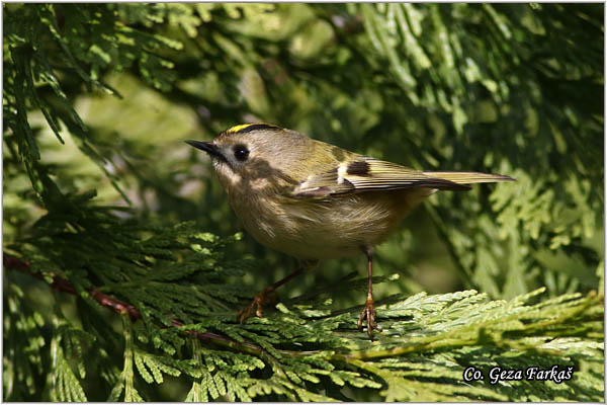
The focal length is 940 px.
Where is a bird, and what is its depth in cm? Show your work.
Position in the image: (319, 198)
Edge pixels: (185, 141), (513, 180)
Size in the image = √((513 − 185)² + (180 − 141)²) = 330 px
True size ≈ 8.8 cm
Distance from the camera = focal length × true size ÷ size in the image = 940 × 8.8 ÷ 330 = 25.1 cm
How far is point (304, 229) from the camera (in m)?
0.241
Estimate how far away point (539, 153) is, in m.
0.260
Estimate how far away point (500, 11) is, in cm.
25.2
